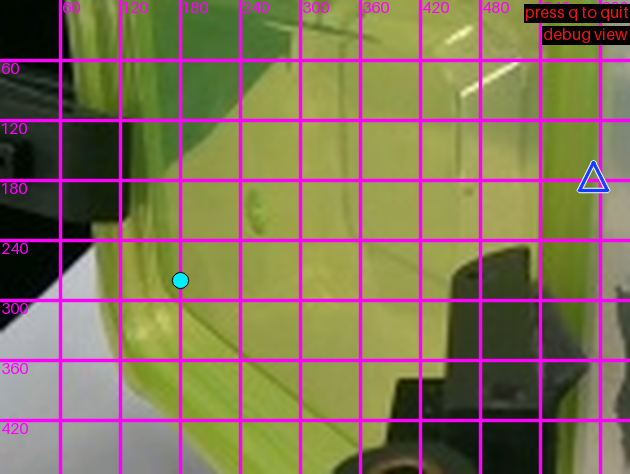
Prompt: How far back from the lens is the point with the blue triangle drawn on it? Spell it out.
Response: nine centimetres

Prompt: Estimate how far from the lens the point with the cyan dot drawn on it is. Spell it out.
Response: twenty-six centimetres

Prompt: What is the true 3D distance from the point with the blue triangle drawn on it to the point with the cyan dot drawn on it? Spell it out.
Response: eighteen centimetres

